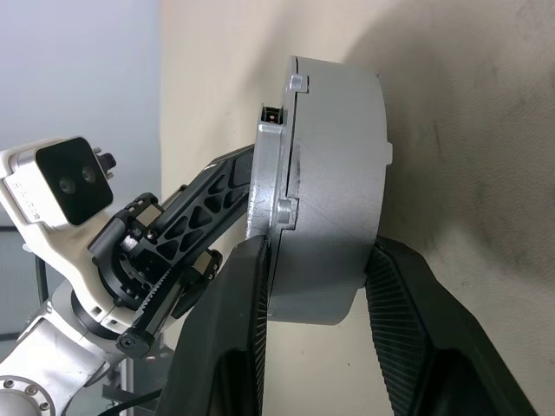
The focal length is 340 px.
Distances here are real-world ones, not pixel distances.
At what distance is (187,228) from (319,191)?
0.285 feet

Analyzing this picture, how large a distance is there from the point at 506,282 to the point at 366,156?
5.5 cm

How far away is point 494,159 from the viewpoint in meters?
0.097

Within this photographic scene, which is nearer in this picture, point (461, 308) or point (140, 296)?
point (461, 308)

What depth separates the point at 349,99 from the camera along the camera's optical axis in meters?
0.091

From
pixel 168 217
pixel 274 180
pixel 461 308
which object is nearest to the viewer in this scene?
pixel 461 308

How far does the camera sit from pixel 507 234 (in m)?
0.094

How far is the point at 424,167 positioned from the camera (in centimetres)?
11.7

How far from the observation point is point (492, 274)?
0.099 m

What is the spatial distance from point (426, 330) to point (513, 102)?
0.070 m

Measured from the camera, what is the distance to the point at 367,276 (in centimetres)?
8.9

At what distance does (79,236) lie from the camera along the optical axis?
165 millimetres

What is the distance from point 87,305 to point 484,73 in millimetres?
182

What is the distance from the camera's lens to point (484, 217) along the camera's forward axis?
10.0 centimetres

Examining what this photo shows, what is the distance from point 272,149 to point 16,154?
122 millimetres

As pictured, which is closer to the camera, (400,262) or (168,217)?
(400,262)

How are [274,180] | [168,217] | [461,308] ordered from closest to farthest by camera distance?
[461,308] → [274,180] → [168,217]

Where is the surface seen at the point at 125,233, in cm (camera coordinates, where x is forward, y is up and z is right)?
(15.6, -1.2, -6.8)

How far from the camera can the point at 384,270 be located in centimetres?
7.7

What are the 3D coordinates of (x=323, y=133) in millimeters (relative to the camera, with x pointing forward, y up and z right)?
(87, 19, 13)

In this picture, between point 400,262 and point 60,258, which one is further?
point 60,258

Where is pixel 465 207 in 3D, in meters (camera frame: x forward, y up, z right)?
(0.105, 0.000, 0.059)

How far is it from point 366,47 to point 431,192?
0.072m
